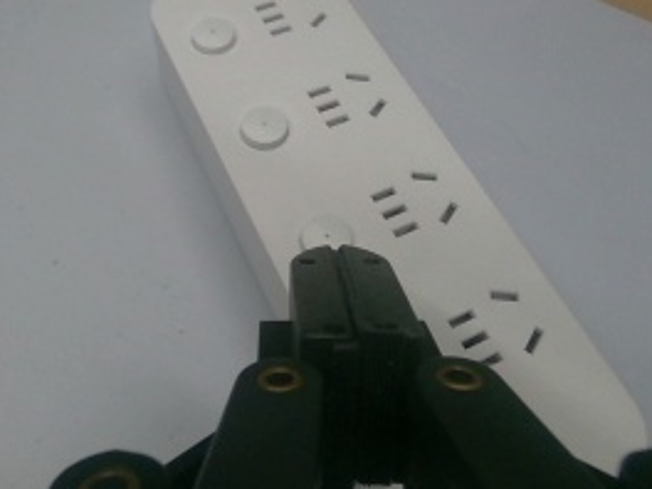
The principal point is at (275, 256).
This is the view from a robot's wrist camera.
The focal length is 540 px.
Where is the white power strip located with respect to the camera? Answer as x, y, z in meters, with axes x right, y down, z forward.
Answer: (0.018, -0.027, 0.159)
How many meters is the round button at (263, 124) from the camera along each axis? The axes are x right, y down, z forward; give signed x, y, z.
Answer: (-0.004, -0.040, 0.163)
